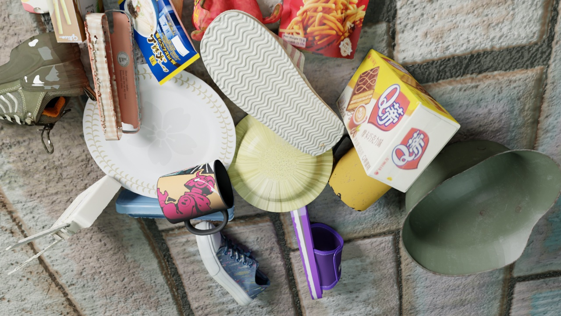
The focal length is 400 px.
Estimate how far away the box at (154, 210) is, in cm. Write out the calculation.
Edges: (115, 201), (231, 219)
Actual span across the view ≈ 21.7 cm
Span in pixels = √((231 - 115)² + (219 - 201)²) = 117 px
Depth = focal length × actual span / span in pixels = 400 × 21.7 / 117 = 74.2 cm
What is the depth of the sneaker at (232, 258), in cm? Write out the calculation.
Edges: (196, 224), (262, 291)
Actual span across the view ≈ 19.0 cm
Span in pixels = √((262 - 196)² + (291 - 224)²) = 94 px
Depth = focal length × actual span / span in pixels = 400 × 19.0 / 94 = 80.9 cm
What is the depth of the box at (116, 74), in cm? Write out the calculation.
Edges: (102, 13), (120, 139)
Actual span across the view ≈ 18.1 cm
Span in pixels = √((120 - 102)² + (139 - 13)²) = 127 px
Depth = focal length × actual span / span in pixels = 400 × 18.1 / 127 = 57.0 cm
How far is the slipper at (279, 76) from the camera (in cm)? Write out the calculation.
Edges: (205, 32), (343, 133)
Actual span across the view ≈ 25.0 cm
Span in pixels = √((343 - 205)² + (133 - 32)²) = 171 px
Depth = focal length × actual span / span in pixels = 400 × 25.0 / 171 = 58.5 cm
